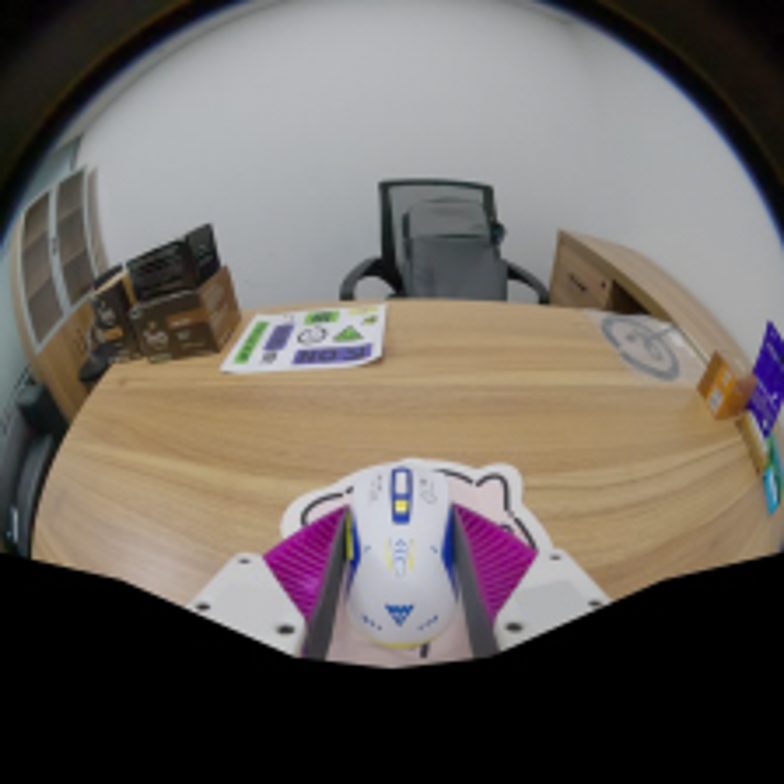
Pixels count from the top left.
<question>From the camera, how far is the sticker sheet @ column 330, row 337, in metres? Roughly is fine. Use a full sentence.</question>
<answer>The distance between the camera and the sticker sheet @ column 330, row 337 comes out to 0.37 m.</answer>
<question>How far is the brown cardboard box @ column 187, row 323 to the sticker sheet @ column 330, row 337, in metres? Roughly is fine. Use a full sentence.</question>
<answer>From the brown cardboard box @ column 187, row 323 to the sticker sheet @ column 330, row 337 it is 0.20 m.</answer>
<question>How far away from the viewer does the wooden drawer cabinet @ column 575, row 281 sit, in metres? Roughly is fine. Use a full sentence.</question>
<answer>The wooden drawer cabinet @ column 575, row 281 appears at a camera distance of 0.93 m.</answer>
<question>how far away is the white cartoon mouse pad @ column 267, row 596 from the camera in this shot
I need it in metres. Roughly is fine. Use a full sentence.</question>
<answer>The white cartoon mouse pad @ column 267, row 596 is at a depth of 0.07 m.</answer>
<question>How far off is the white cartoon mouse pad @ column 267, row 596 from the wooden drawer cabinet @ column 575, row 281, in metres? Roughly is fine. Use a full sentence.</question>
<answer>The estimated distance from the white cartoon mouse pad @ column 267, row 596 to the wooden drawer cabinet @ column 575, row 281 is 1.21 m.</answer>
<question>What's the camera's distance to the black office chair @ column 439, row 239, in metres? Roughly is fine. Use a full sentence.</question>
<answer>The distance from the camera to the black office chair @ column 439, row 239 is 0.89 m.</answer>
